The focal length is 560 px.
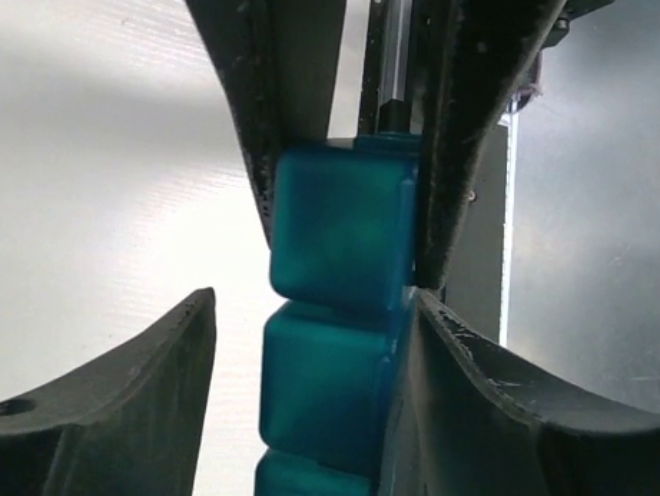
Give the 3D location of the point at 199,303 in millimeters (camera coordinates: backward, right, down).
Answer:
(-132, -31, 13)

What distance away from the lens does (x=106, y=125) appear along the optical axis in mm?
338

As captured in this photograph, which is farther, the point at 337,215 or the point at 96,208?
the point at 96,208

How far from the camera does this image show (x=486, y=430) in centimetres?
7.9

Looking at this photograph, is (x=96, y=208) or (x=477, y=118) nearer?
(x=477, y=118)

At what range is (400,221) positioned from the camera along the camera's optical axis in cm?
8.9

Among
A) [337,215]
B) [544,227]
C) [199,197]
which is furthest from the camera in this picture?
[544,227]

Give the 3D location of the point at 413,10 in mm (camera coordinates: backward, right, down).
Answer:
(-447, 67, -191)

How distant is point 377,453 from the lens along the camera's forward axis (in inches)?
3.86

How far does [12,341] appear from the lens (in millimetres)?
307

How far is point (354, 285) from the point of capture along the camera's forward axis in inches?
3.62

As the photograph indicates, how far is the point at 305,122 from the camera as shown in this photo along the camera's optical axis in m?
0.098

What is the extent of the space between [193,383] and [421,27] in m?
0.389

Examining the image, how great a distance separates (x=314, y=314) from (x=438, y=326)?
0.030m

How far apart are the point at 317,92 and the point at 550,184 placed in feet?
1.486

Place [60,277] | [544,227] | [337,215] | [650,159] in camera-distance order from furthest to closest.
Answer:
[650,159]
[544,227]
[60,277]
[337,215]

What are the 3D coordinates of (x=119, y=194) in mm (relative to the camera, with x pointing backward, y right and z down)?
(-339, -129, -33)

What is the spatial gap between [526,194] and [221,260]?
0.916 feet

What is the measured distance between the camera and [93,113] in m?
0.335

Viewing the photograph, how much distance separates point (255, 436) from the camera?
36.7 centimetres

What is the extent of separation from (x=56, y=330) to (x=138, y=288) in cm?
5.1

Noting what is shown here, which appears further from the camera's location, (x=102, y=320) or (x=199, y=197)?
(x=199, y=197)

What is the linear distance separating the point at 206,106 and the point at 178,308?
0.881ft
